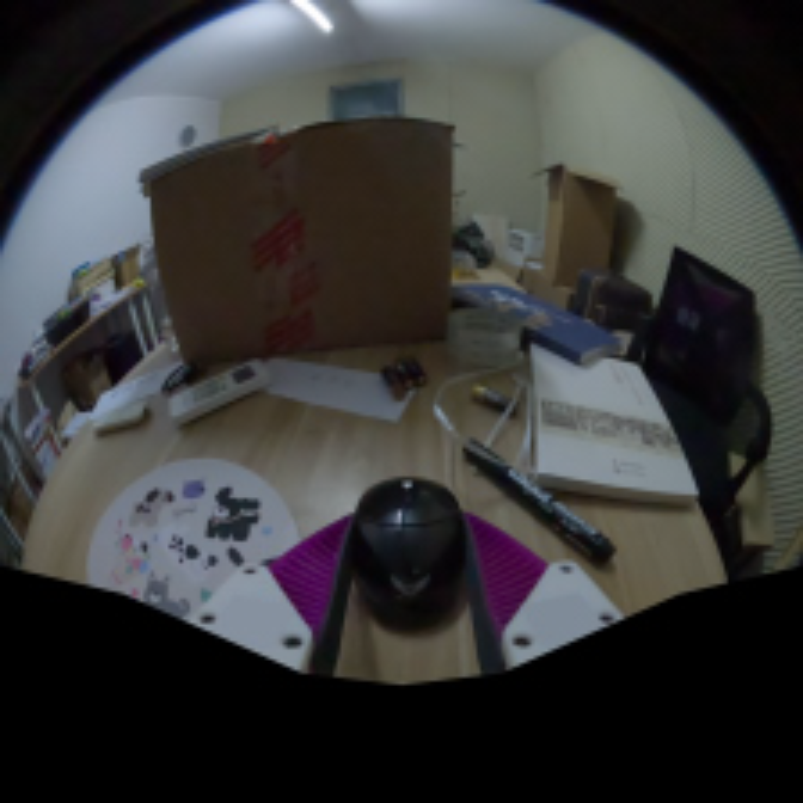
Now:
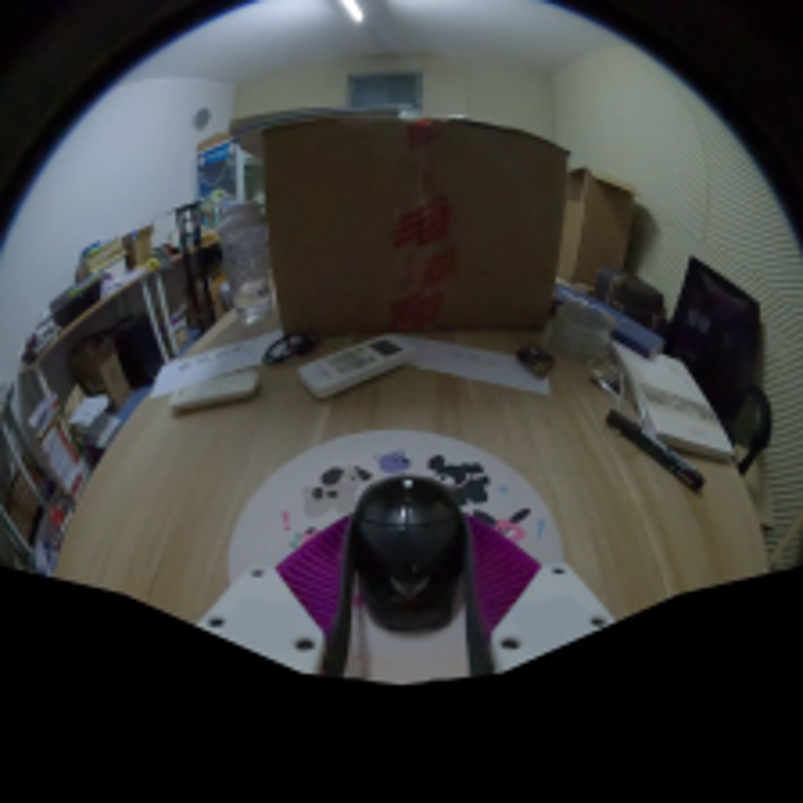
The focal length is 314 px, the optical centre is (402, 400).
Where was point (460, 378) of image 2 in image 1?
[303, 403]
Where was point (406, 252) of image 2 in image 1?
[268, 274]
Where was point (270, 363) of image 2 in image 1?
[165, 391]
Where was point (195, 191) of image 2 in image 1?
hidden
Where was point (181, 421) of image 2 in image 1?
[98, 441]
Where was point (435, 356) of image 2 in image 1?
[294, 380]
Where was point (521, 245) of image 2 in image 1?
[394, 246]
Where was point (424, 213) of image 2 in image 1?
[279, 231]
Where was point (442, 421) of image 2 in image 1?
[256, 451]
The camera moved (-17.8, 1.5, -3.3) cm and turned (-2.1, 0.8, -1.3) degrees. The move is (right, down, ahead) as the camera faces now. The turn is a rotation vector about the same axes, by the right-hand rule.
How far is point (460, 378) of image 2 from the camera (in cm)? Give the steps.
Match in image 1: (303, 403)
Lens distortion: small
Corrected for the turn = (303, 403) rotated by (2.1, -0.8, 1.3) degrees = (298, 389)
Disparity in x = 298 - 460 = -162 px
Pixels from centre = 298 - 402 = -104 px
Depth = (focal length * move right - pixels from centre * move ahead) / disparity = (314 * (-17.8) - (-104) * (-3.3)) / (-162) = (-5589.2 - 343.2) / (-162) = -5932.4 / (-162) = 36.6 cm
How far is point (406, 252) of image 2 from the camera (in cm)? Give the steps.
Match in image 1: (268, 274)
Lens distortion: too large to triangulate
Estimated depth: about 37.5 cm
